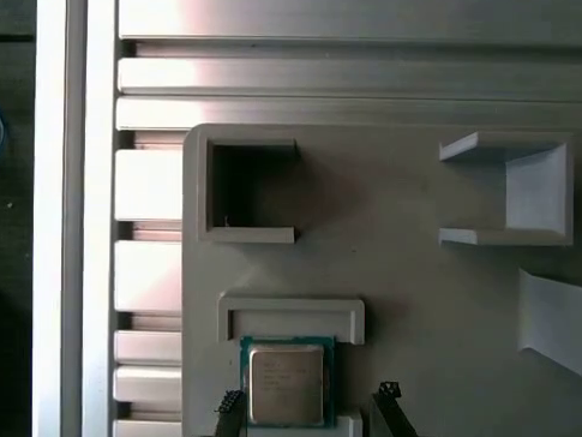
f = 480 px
> Could you work out the distance between the spot at pixel (x=537, y=366) and the cpu at (x=286, y=384) (centimetres)?
10.6
> Find the distance between the cpu at (x=286, y=384) and the camera. I need it in centimetres.
18.6
> If I'm looking through this camera, how far away is the spot at pixel (x=239, y=113) (centimetres)?
20.7
> depth from camera for the shallow grey holder at (x=291, y=317)
I need it in centimetres.
19.1
